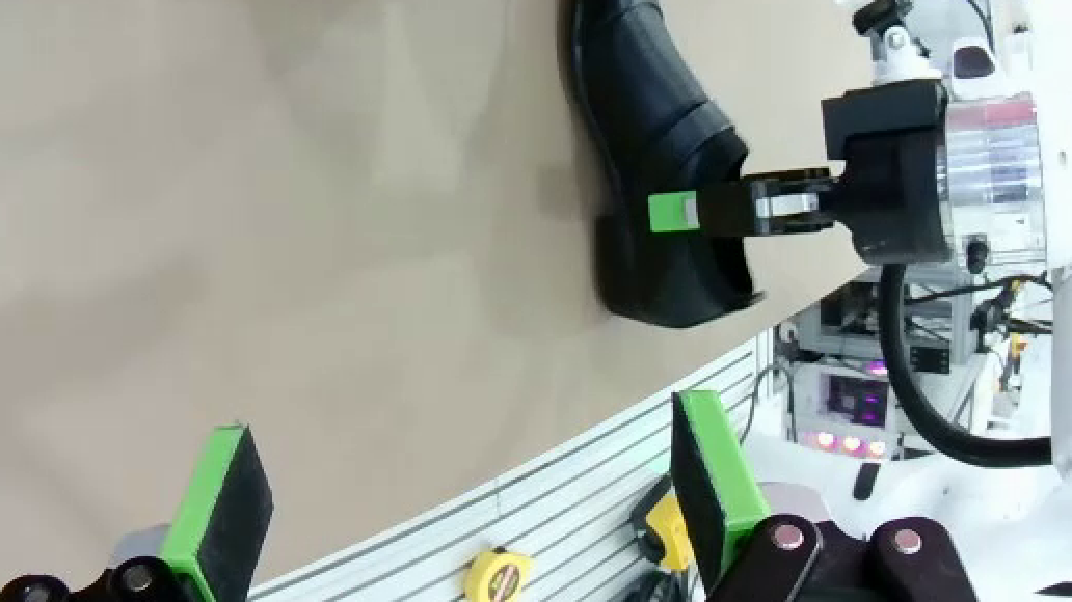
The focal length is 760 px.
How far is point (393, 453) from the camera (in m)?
0.406
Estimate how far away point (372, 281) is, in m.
0.394
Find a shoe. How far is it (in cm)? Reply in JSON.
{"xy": [665, 140], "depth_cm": 44.2}
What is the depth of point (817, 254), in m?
0.766
